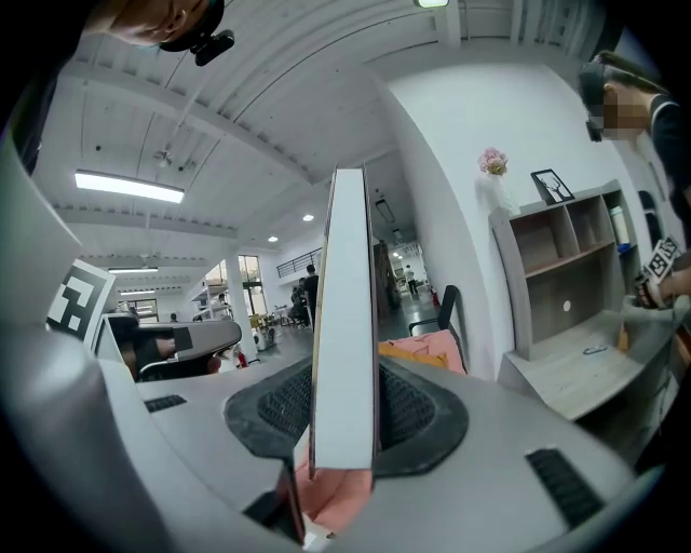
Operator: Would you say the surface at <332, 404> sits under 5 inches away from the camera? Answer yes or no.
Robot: yes
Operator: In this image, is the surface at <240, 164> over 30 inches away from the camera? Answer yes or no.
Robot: yes
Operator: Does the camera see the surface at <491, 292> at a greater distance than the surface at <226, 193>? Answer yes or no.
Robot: no
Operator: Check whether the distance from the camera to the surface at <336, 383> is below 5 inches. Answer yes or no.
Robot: yes
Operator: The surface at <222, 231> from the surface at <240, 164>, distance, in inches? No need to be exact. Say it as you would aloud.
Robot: sixty-three inches
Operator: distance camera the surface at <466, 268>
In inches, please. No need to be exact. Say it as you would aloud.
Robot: forty-one inches
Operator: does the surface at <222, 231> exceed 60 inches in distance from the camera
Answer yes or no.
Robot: yes
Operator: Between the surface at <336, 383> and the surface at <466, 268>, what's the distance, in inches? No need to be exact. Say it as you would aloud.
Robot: fifty-two inches
